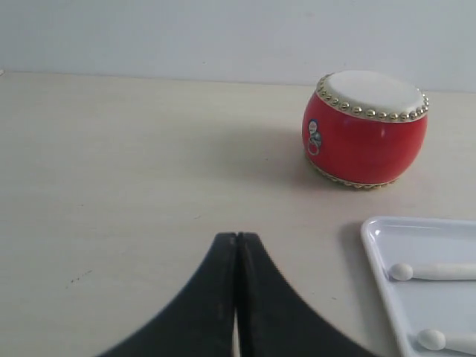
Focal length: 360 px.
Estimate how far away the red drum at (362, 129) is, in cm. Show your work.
True size ≈ 13.4 cm
Edge pixels: (305, 109), (419, 149)
Size in the image = √((419 − 305)² + (149 − 109)²) = 121 px
Depth = focal length × true size / size in the image = 360 × 13.4 / 121 = 39.9 cm
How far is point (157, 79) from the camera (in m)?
0.677
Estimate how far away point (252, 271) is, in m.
0.090
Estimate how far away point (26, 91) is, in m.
0.604
